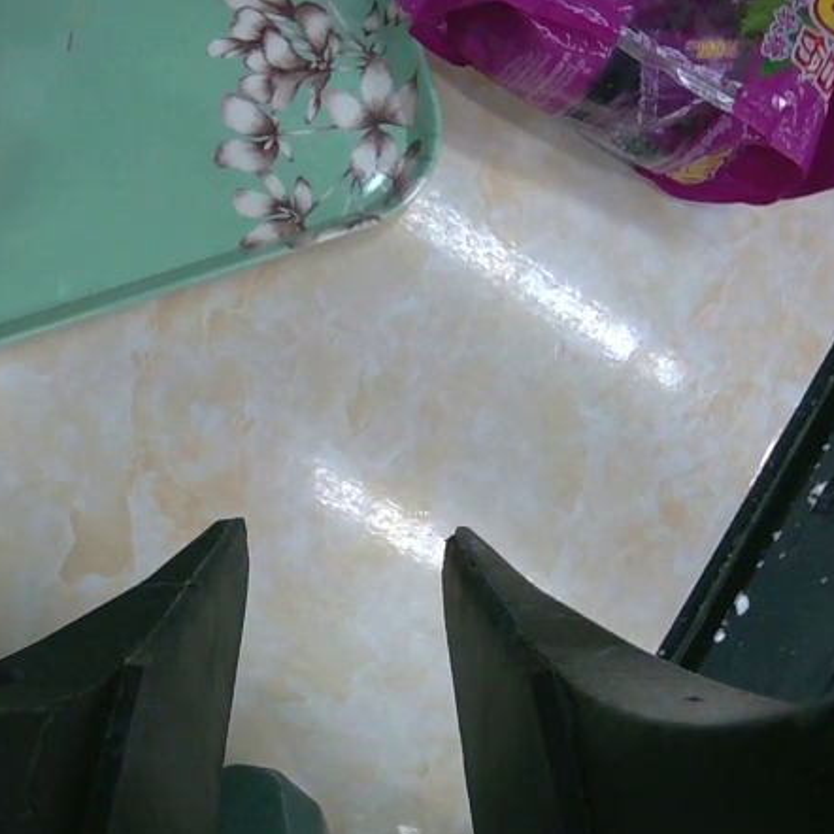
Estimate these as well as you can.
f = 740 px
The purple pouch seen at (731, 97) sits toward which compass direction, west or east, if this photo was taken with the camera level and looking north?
East.

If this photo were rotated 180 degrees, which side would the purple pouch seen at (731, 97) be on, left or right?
Left.

